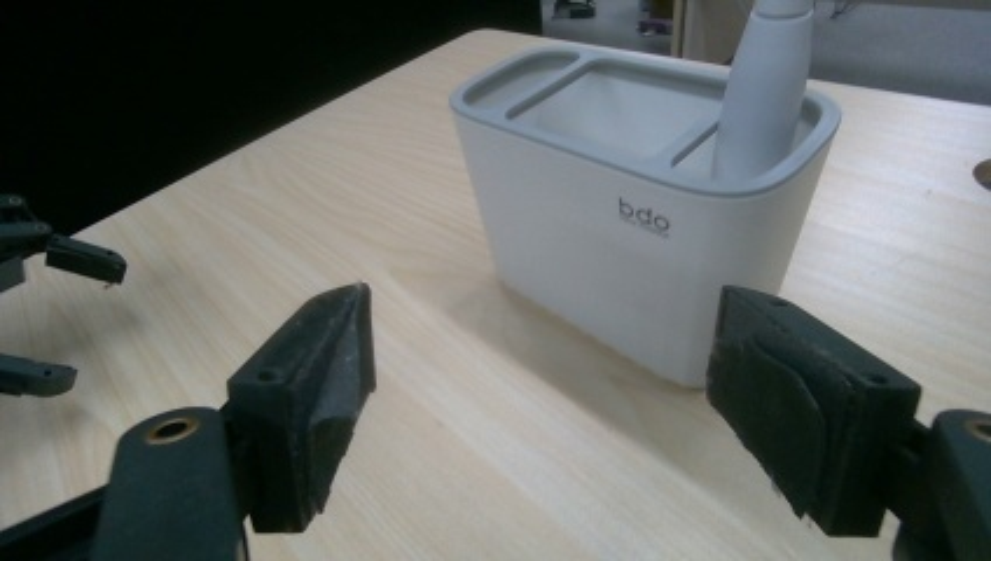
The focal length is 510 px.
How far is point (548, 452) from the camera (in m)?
0.22
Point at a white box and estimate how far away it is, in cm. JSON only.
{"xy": [620, 234], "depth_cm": 18.9}
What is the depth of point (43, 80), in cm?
66.4
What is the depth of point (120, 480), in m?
0.06
